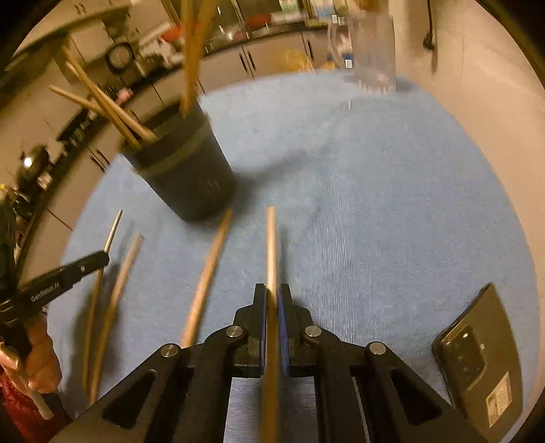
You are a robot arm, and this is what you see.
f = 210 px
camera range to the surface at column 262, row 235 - 0.171 meters
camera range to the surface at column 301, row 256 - 0.152 meters
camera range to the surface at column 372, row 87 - 0.263 meters
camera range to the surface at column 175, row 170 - 0.142 meters
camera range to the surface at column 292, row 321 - 0.085 meters
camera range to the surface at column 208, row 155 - 0.159 meters
